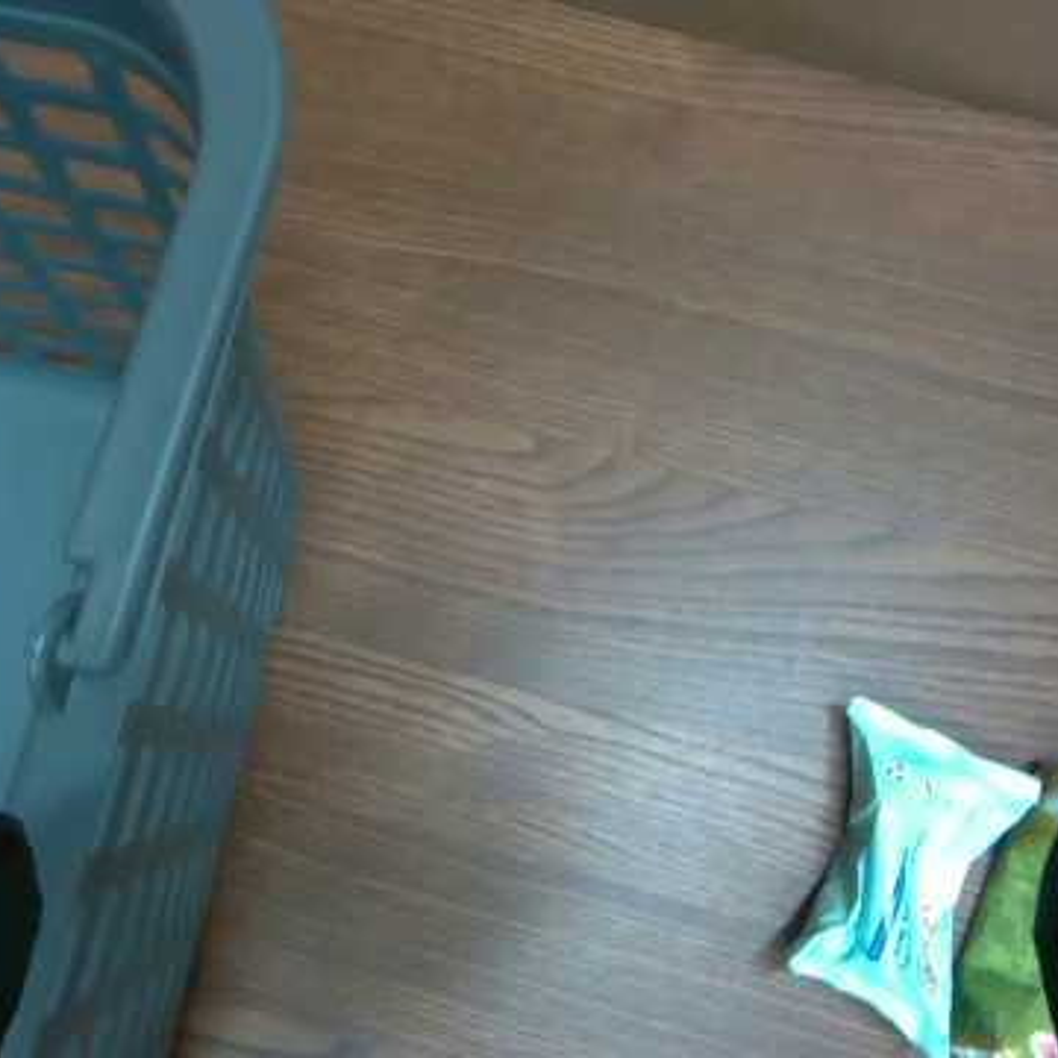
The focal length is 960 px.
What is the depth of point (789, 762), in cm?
43.8
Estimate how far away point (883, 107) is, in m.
0.53
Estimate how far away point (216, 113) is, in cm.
19.7
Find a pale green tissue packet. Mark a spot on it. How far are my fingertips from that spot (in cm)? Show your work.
Where the fingertips would meet: pixel (512, 871), depth ≈ 9.5 cm
Pale green tissue packet: pixel (938, 797), depth ≈ 40.5 cm
Forward = object depth − fingertip depth = 40.5 − 9.5 = 31.0 cm
Right of the fingertips ≈ 17.9 cm
Down from the fingertips ≈ 7.9 cm
Straight-line distance = √(forward² + right² + down²) = √(31.0² + 17.9² + 7.9²) = 36.7 cm
